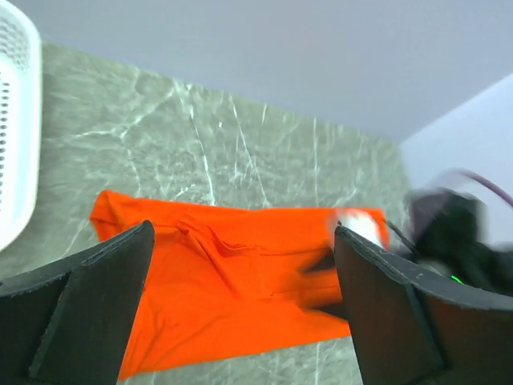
How much more must the gripper move forward for its fingers to be level with the fabric at (227, 294) in centimetres? Format: JSON
Answer: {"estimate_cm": 10.3}
what sideways move puts the gripper in line with the white perforated basket at (20, 40) in centimetres? Format: JSON Use signs: + is right.
Answer: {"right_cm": -30.2}
the depth at the white perforated basket at (20, 40) in centimetres? Format: JSON
Answer: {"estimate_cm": 40.1}
Check whether the fabric at (227, 294) lies right of the TCP. Format: JSON
Answer: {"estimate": false}
